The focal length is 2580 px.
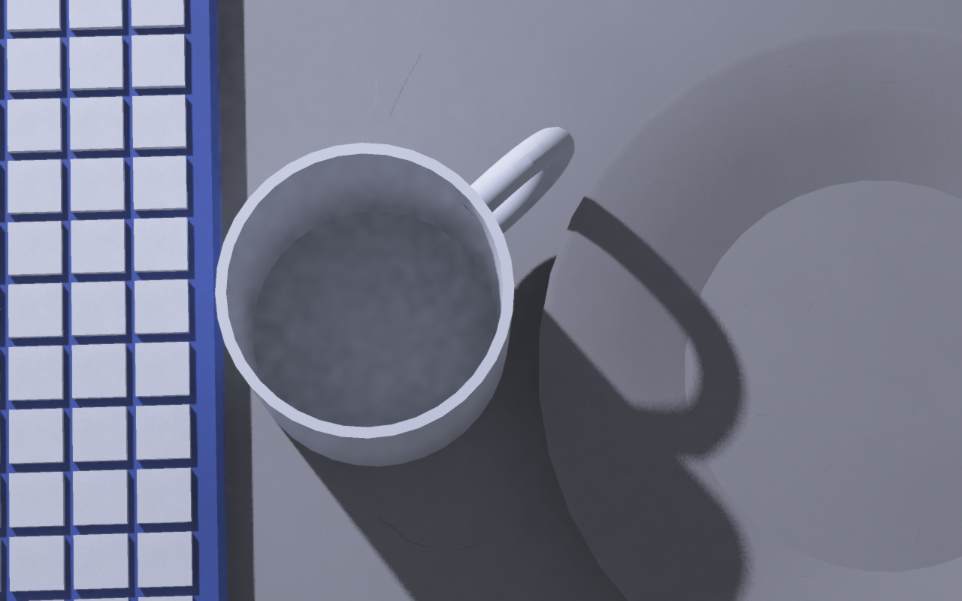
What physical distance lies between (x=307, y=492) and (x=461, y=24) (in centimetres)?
15.4

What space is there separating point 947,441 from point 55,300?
27.4 cm

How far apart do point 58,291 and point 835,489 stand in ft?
0.795

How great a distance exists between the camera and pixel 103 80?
31.02 inches

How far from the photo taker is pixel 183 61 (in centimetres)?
78.9

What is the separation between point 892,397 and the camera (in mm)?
788

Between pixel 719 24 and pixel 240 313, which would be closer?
pixel 240 313

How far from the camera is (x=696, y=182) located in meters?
0.790

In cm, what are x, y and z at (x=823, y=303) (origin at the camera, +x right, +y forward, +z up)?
(10.5, 79.3, -0.1)

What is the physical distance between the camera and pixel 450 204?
2.432 ft

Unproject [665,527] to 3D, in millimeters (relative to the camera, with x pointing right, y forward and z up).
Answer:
(55, 774, -68)

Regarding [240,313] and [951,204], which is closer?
[240,313]

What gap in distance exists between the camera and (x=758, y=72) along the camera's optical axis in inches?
31.04

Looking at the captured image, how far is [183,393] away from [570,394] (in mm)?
116

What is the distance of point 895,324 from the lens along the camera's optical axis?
0.792 m

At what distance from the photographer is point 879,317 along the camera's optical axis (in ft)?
2.599
